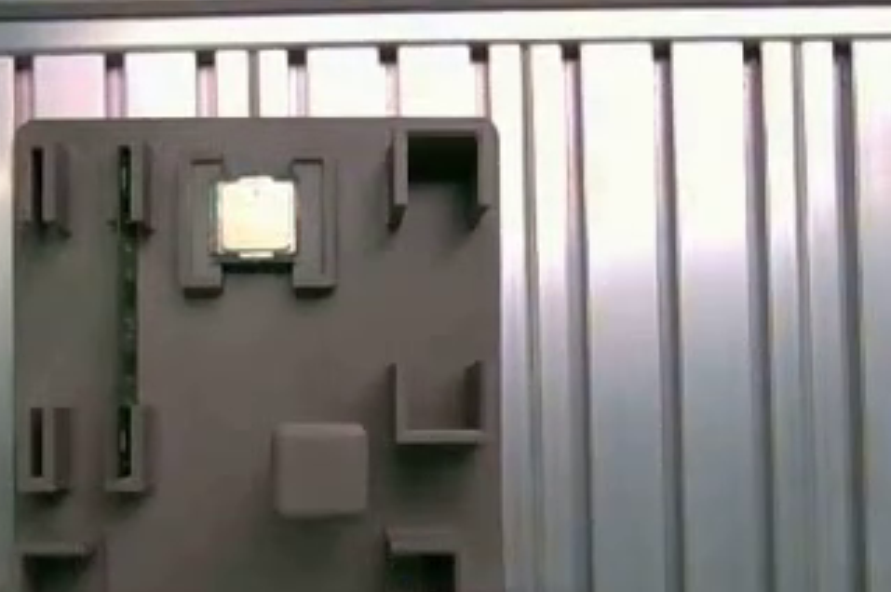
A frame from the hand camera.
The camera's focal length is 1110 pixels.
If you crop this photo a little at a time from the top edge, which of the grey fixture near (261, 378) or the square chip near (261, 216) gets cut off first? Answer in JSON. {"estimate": "the square chip"}
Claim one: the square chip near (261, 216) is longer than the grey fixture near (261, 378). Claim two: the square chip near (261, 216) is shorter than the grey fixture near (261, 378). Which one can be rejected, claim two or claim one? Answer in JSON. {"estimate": "claim one"}
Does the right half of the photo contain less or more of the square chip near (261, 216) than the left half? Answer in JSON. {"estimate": "less"}
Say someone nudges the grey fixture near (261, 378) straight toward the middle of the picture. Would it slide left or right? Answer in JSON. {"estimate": "right"}
